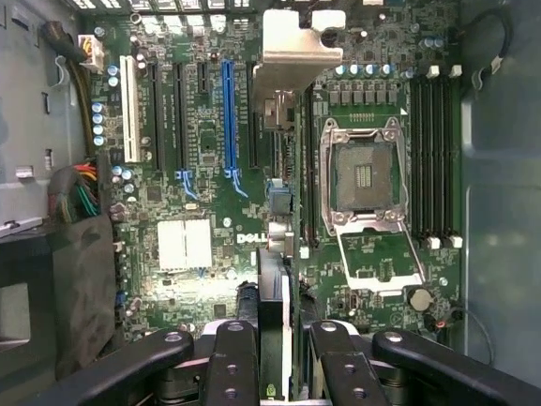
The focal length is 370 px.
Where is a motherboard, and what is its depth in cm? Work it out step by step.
Pixel: (198, 164)
Endpoints: (112, 169), (459, 156)
Apparent span = √((459 - 112)² + (169 - 156)²) = 347 px
Real span ≈ 30.1 cm
Distance from the camera = focal length × real span / apparent span = 370 × 30.1 / 347 = 32.1 cm
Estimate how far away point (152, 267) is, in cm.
31.8
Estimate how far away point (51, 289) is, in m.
0.200
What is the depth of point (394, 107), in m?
0.323
